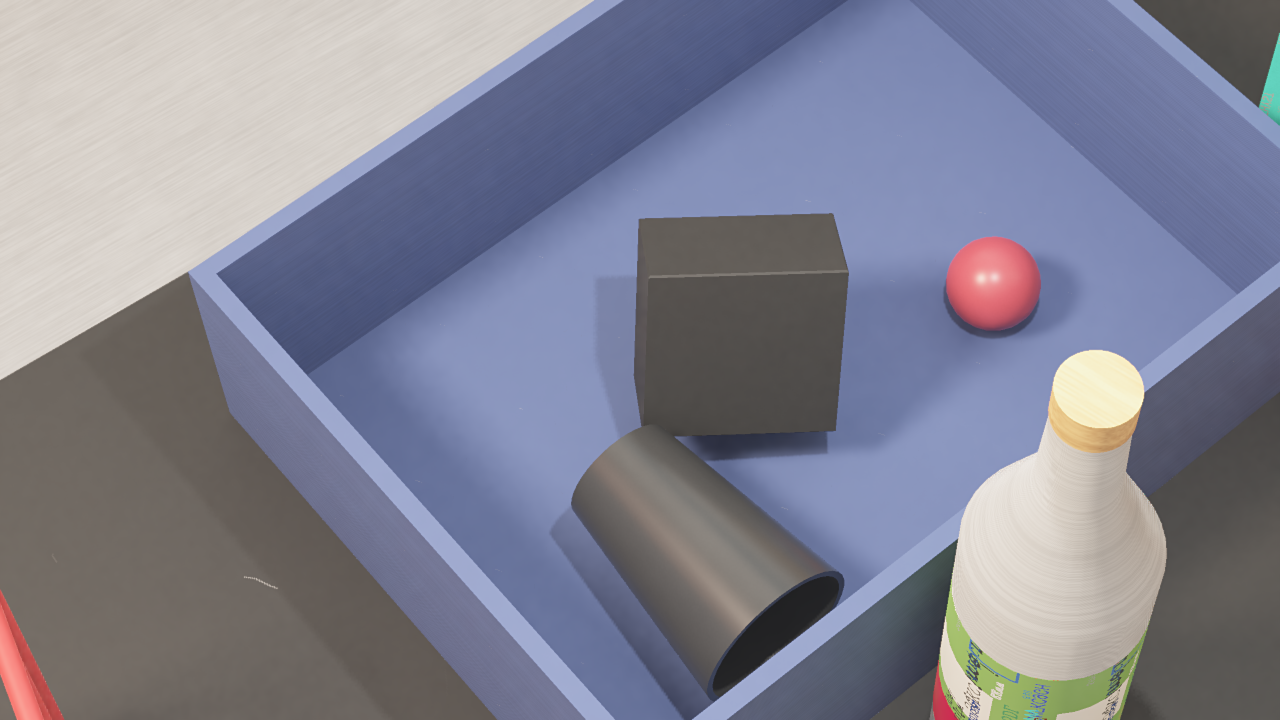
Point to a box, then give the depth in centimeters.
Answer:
[739,323], 121.1 centimeters

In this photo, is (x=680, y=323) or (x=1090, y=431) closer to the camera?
(x=1090, y=431)

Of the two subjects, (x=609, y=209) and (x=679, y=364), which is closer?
(x=679, y=364)

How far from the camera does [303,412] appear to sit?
3.855 feet

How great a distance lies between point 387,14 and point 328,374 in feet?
3.452

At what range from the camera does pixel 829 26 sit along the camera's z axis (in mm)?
1400

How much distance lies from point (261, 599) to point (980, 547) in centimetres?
36.4

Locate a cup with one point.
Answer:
[702,557]

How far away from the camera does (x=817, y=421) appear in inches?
49.02

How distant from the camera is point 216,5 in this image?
7.626 feet

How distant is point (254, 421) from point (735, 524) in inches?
9.07

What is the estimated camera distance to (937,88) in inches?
54.29

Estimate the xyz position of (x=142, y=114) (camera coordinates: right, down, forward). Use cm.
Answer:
(-39.6, -19.5, 227.1)

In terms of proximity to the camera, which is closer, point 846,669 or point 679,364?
point 846,669

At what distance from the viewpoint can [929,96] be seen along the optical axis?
4.517ft

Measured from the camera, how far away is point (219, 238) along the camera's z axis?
2.209 meters

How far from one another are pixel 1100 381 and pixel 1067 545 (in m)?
0.079

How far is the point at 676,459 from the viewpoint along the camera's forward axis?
3.958ft

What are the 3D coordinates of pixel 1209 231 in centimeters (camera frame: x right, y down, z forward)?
(26.0, -5.9, 130.3)
